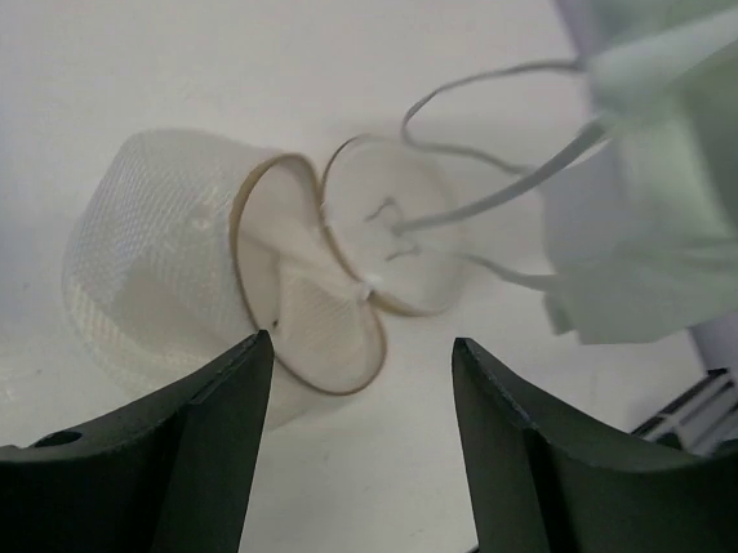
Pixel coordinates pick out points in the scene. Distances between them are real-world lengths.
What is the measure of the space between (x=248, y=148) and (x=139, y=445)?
0.348 meters

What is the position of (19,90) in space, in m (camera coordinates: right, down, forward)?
(-0.217, -0.115, 0.318)

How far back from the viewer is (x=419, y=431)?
395mm

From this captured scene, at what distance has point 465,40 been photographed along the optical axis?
59.5cm

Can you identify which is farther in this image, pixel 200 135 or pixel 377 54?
pixel 377 54

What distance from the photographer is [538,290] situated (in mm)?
526

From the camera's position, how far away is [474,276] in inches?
18.93

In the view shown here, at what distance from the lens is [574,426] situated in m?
0.081

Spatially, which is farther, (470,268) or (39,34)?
(470,268)

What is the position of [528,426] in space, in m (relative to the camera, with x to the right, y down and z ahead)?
(0.026, 0.024, 0.081)

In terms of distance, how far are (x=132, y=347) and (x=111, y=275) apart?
47 millimetres

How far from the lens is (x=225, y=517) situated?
0.353ft

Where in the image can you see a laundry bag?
(177, 271)

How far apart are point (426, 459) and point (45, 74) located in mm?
378

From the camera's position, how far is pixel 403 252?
0.442 metres

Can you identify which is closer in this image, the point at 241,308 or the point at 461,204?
the point at 241,308

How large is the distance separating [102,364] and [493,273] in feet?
1.139

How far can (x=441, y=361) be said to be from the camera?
429 mm
